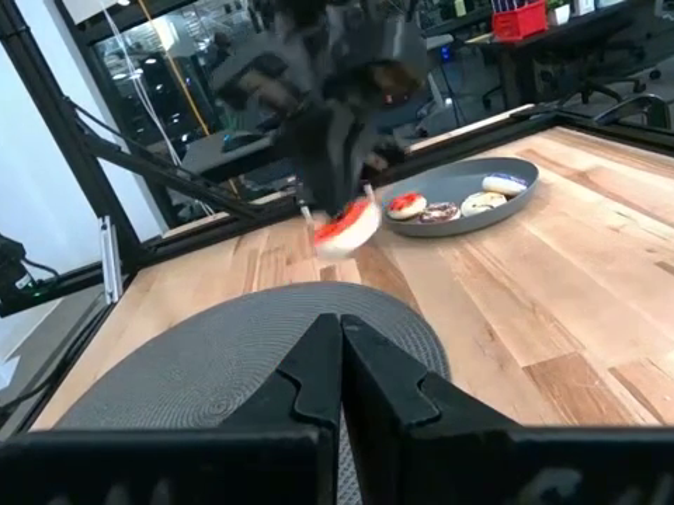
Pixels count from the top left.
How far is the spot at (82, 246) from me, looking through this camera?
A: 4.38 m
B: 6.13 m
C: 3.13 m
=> C
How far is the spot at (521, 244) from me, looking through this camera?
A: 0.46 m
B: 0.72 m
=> A
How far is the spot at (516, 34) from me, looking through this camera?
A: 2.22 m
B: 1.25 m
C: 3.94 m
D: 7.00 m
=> A
